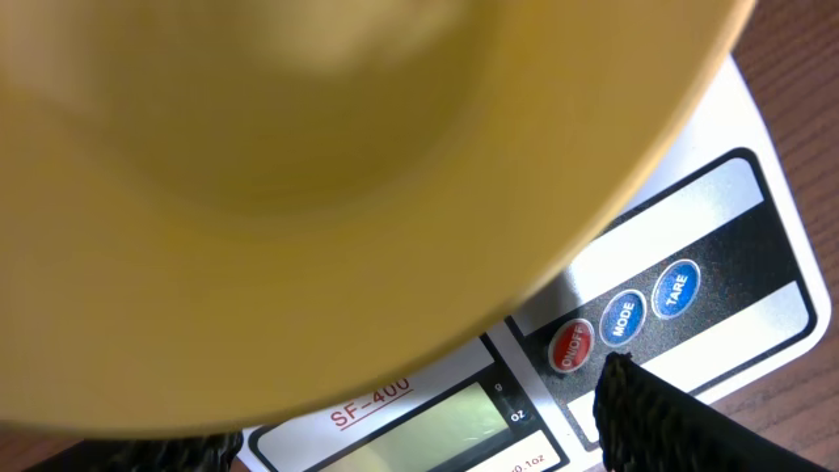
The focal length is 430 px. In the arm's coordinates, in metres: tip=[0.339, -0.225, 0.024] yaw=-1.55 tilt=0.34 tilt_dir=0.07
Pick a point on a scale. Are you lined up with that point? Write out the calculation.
Scale: at (691, 290)
Going straight down, the gripper lands at: (419, 366)
Offset right in the image ≈ 0.065 m
Offset up in the image ≈ 0.020 m
Image right, in the arm's axes = (cos(yaw), sin(yaw)) = (cos(-1.55), sin(-1.55)) = (0.021, -1.000)
Image up, in the arm's axes = (-sin(yaw), cos(yaw)) = (1.000, 0.021)
Move = offset right × image right + offset up × image up = 0.065 × (0.021, -1.000) + 0.020 × (1.000, 0.021) = (0.021, -0.065) m
New position = tip + move = (0.339, -0.225) + (0.021, -0.065) = (0.360, -0.290) m
Distance to move = √(0.021² + (-0.065)²) = 0.068 m
Lined up (within 0.02 m)? 0.068 ≥ 0.02, so no
